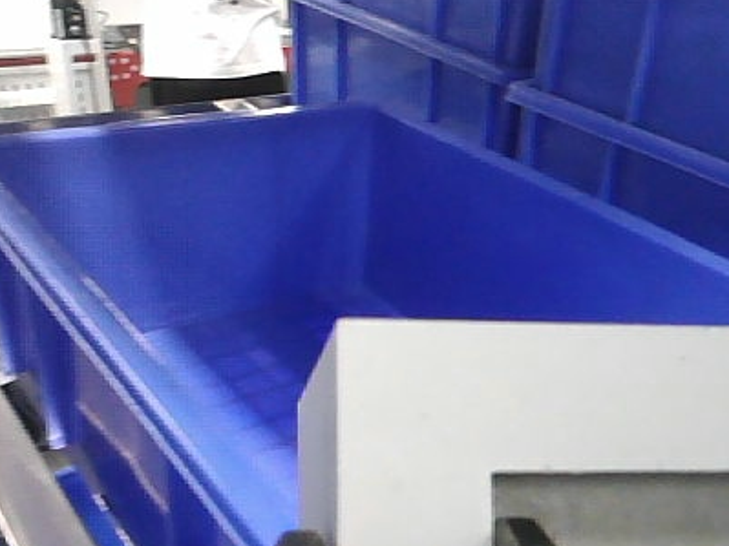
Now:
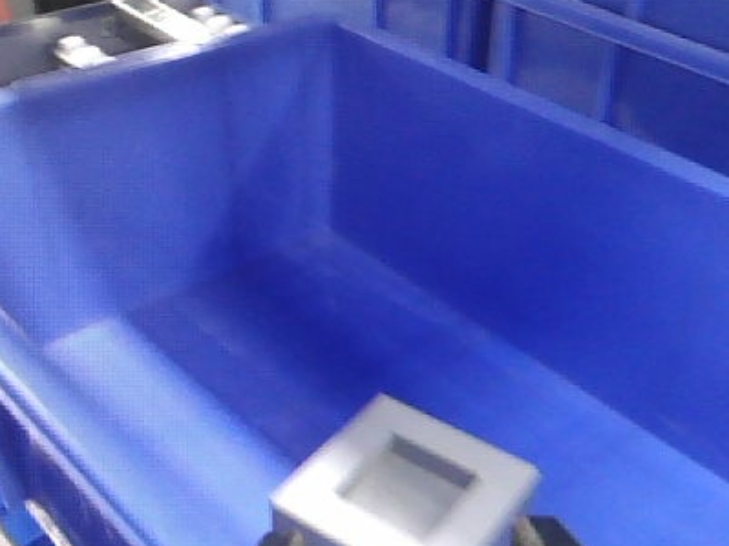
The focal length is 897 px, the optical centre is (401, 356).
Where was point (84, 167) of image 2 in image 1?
[158, 196]
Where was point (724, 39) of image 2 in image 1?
[702, 141]
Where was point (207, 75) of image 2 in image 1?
[266, 137]
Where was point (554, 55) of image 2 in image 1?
[567, 154]
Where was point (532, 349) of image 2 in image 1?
hidden
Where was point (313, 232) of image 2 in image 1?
[346, 284]
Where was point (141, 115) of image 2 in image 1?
[209, 161]
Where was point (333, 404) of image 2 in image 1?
hidden
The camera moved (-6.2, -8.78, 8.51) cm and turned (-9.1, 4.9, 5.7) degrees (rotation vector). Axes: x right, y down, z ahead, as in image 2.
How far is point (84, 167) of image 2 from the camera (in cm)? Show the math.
In image 1: (158, 196)
Lens distortion: small
Without the rotation = (158, 196) rotated by (9.1, -4.9, -5.7) degrees = (38, 68)
Disparity in y = 68 - 167 = -99 px
Pixels from centre = 68 - 356 = -288 px
Depth = (focal length * move down - pixels from centre * move ahead) / disparity = (897 * (-8.78) - (-288) * 8.51) / (-99) = (-7875.66 - (-2450.88)) / (-99) = -5424.78 / (-99) = 54.8 cm
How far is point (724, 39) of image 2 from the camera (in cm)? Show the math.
In image 1: (702, 141)
Lens distortion: small
Without the rotation = (702, 141) rotated by (9.1, -4.9, -5.7) degrees = (602, -36)
Disparity in x = 602 - 724 = -122 px
Pixels from centre = 602 - 401 = 201 px
Depth = (focal length * move right - pixels from centre * move ahead) / disparity = (897 * (-6.2) - 201 * 8.51) / (-122) = (-5561.4 - 1710.51) / (-122) = -7271.91 / (-122) = 59.6 cm
